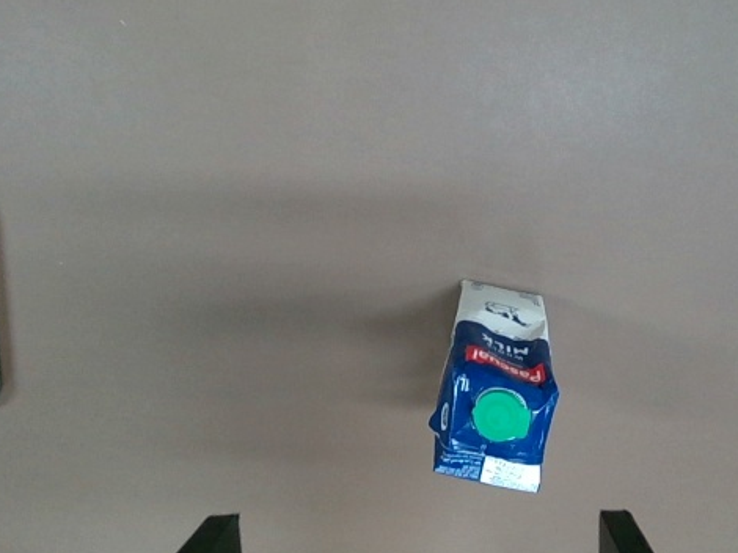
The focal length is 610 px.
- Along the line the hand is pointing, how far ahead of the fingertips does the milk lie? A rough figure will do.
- Roughly 218 mm.
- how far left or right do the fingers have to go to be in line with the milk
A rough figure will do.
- Right 36 mm.
